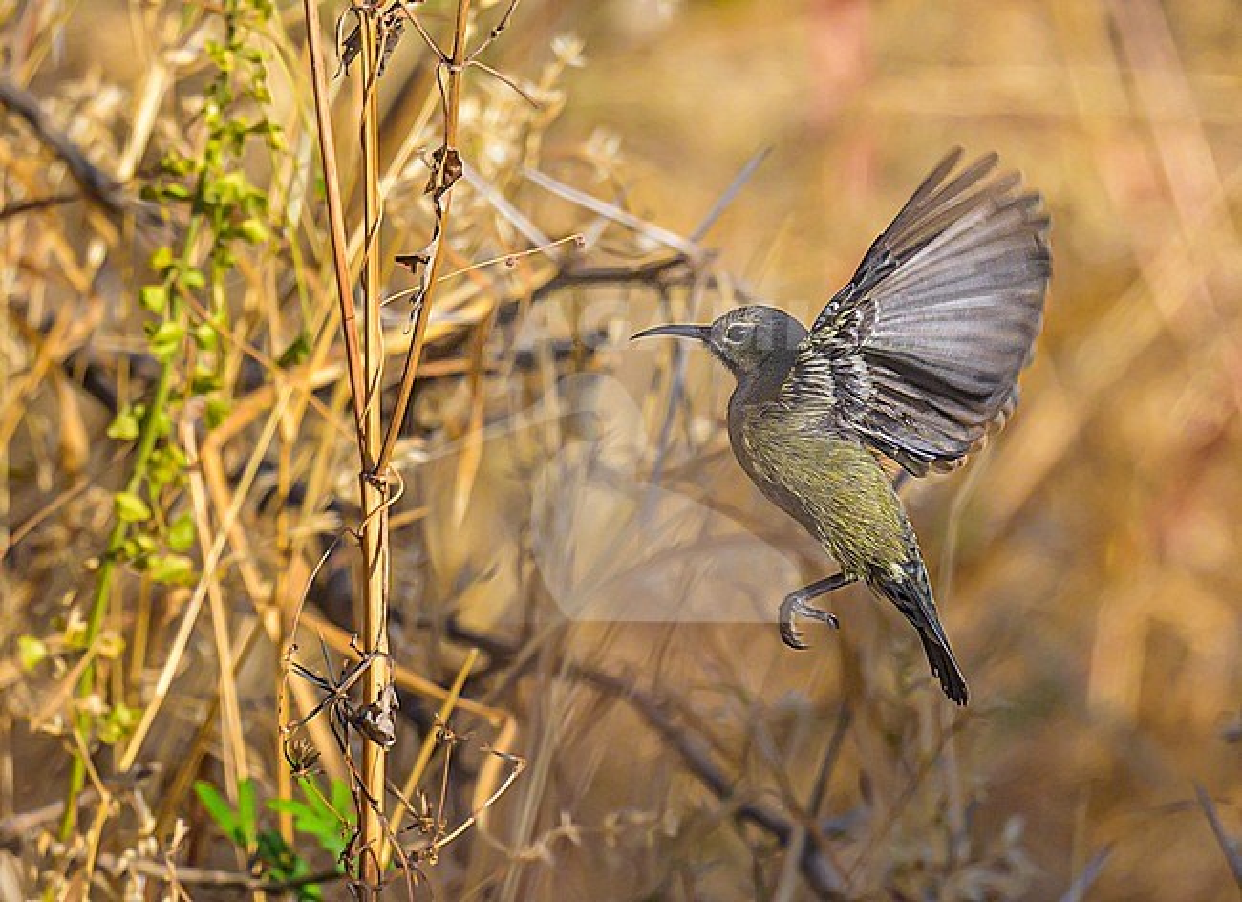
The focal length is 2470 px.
Q: what is distance of the dried stalk located at (377,490) to the camera
[A] 43 centimeters
[B] 20 centimeters
A: [A] 43 centimeters
Q: What's the distance to the spot at pixel (778,408) from the camera position?
[A] 11 centimeters
[B] 21 centimeters
[C] 72 centimeters
[D] 39 centimeters
A: [D] 39 centimeters
Q: I'd like the distance from the camera to the bird.
[A] 68 centimeters
[B] 40 centimeters
[C] 23 centimeters
A: [B] 40 centimeters
Q: distance from camera to the spot at pixel (965,327)?
[A] 26 centimeters
[B] 38 centimeters
A: [B] 38 centimeters
Q: How far away from the viewer does the spot at pixel (849,377) sit?
[A] 39 centimeters
[B] 159 centimeters
[C] 20 centimeters
[D] 79 centimeters
A: [A] 39 centimeters
Q: What distance separates the spot at pixel (973,203) from the camera?
[A] 38 centimeters
[B] 22 centimeters
[C] 66 centimeters
[D] 116 centimeters
A: [A] 38 centimeters
